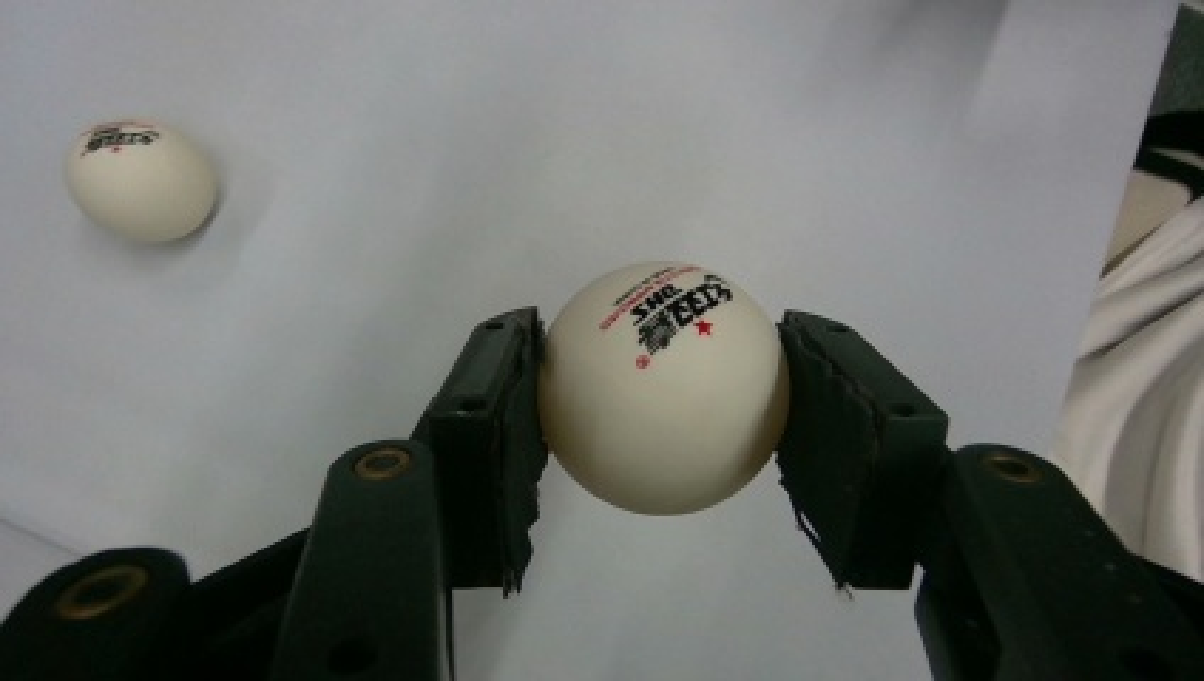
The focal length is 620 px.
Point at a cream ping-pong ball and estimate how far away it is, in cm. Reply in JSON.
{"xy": [663, 370], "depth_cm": 7.4}
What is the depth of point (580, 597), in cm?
20.4
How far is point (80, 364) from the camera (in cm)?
20.8
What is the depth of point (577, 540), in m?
0.207
